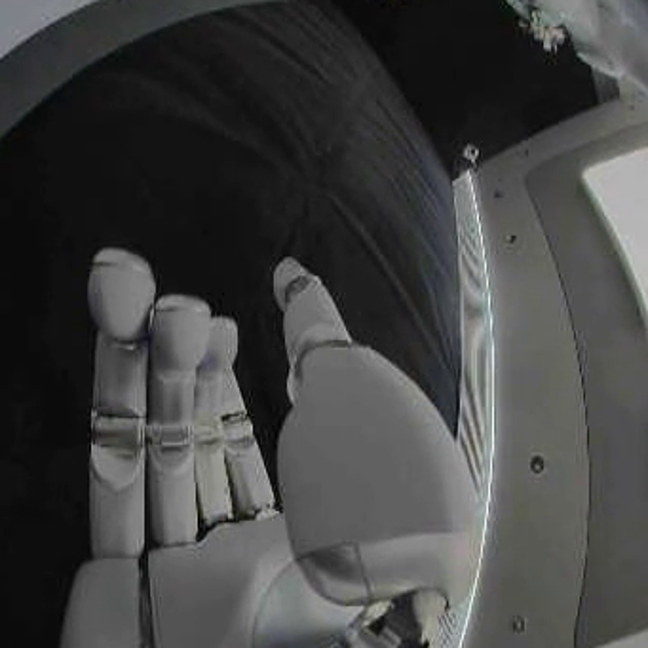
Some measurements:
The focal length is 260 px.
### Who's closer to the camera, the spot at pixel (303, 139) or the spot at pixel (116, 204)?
The spot at pixel (116, 204)

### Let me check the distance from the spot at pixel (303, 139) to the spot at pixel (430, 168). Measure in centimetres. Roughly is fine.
~155cm

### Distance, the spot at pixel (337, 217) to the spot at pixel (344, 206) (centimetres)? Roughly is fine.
~9cm

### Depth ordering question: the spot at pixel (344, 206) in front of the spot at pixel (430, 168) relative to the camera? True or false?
True

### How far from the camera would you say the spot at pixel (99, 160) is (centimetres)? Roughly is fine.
~43cm

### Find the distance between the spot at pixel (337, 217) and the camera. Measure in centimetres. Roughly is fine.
~98cm

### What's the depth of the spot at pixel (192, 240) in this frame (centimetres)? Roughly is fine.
~58cm

